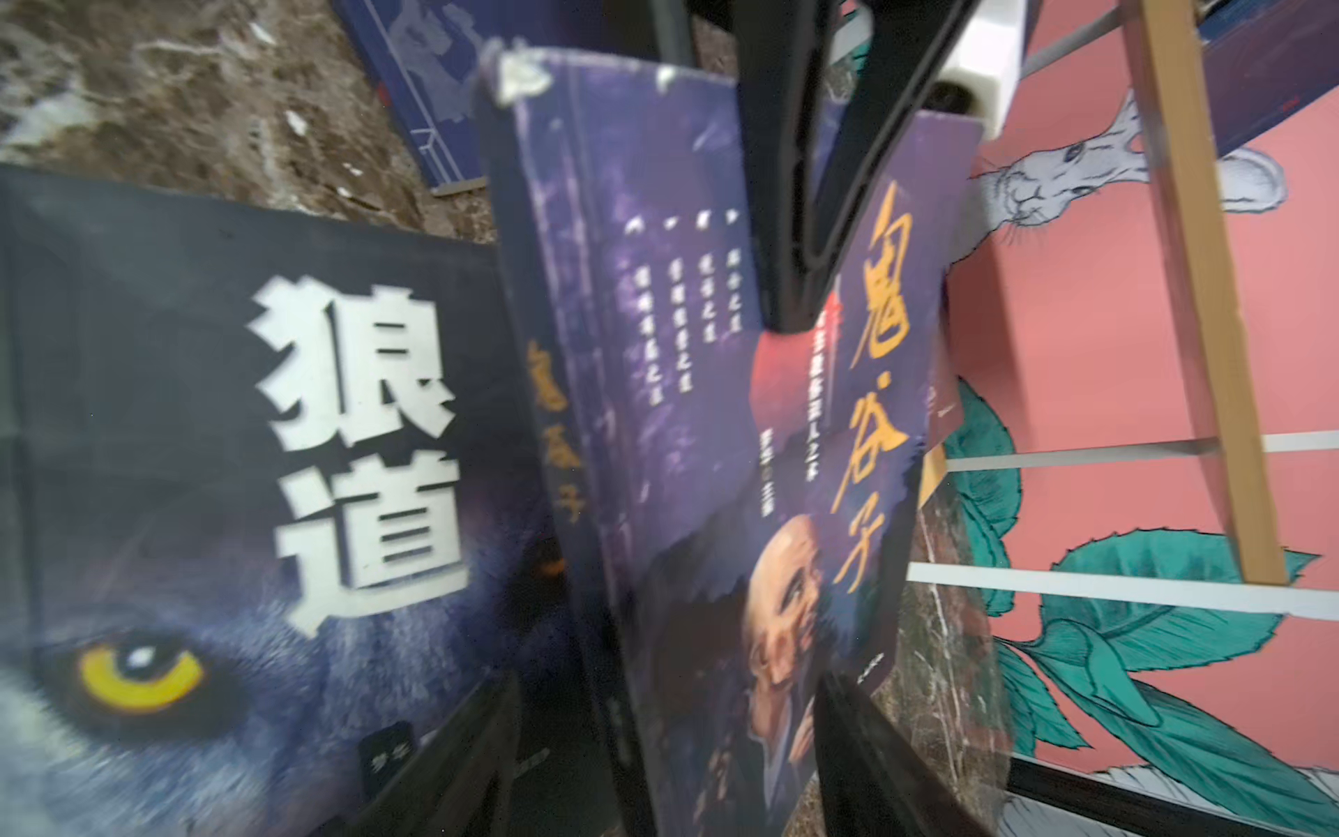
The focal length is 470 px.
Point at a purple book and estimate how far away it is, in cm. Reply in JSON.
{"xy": [732, 446], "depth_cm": 10.5}
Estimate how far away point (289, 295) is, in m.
0.133
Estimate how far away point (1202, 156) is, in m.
0.179
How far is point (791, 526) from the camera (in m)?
0.130
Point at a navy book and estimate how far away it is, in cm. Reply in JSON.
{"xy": [281, 559], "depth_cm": 12.5}
